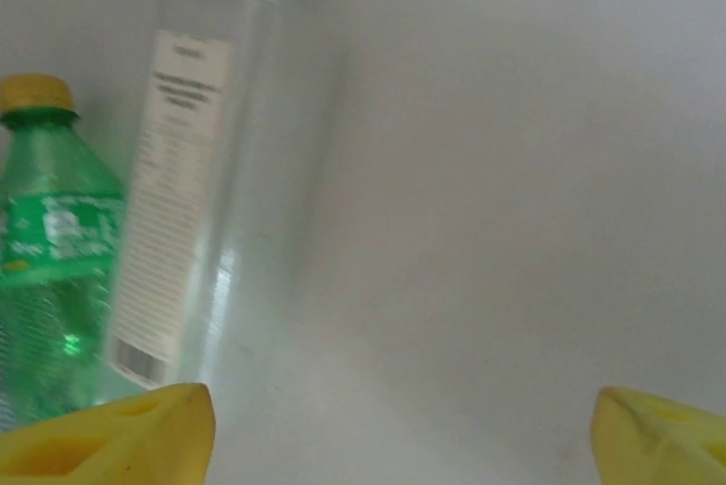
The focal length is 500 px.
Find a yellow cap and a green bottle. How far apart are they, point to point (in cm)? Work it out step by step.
Yellow cap: at (19, 91), depth ≈ 22.4 cm
Green bottle: at (64, 196), depth ≈ 21.3 cm
Difference across the image ≈ 5.6 cm
Depth difference = 22.4 - 21.3 = 1.1 cm
Total distance = √(difference across the image² + depth difference²) = √(5.6² + 1.1²) = 5.7 cm
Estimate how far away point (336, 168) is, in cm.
20.9
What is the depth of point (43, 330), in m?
0.209
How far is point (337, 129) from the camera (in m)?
0.208
